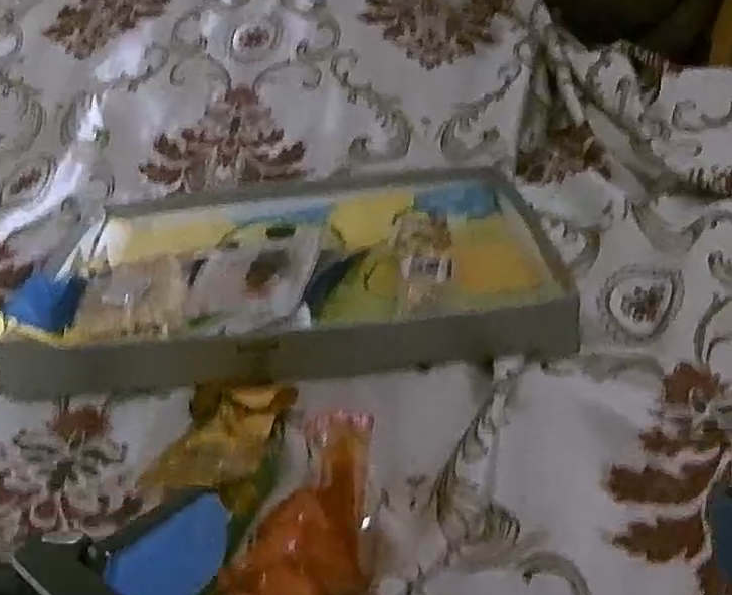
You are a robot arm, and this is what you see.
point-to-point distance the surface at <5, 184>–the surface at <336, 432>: 50 cm
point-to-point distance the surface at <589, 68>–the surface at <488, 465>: 58 cm
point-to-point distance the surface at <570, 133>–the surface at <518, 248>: 23 cm
